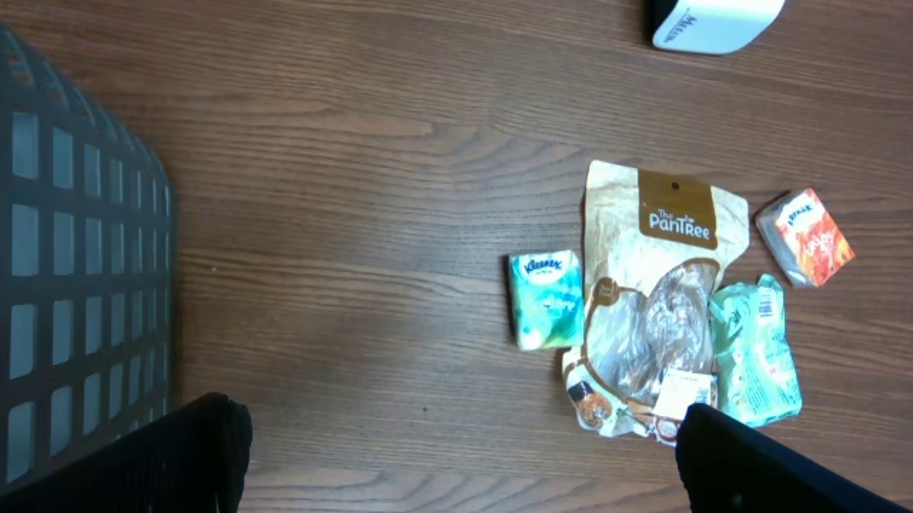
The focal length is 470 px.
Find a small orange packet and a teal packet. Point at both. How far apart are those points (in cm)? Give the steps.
Small orange packet: at (806, 242), depth ≈ 40.2 cm
Teal packet: at (759, 384), depth ≈ 38.9 cm
Difference across the image ≈ 13.0 cm
Depth difference = 40.2 - 38.9 = 1.3 cm
Distance = √(difference across the image² + depth difference²) = √(13.0² + 1.3²) = 13.1 cm
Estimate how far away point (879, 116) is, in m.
0.45
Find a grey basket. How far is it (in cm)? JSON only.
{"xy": [87, 193], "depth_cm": 20.3}
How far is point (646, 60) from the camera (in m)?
0.41
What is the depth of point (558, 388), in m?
0.39
